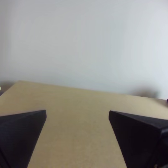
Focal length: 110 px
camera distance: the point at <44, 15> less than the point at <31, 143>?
no
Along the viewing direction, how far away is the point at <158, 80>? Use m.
around 0.775 m
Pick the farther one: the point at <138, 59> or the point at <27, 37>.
the point at <138, 59>
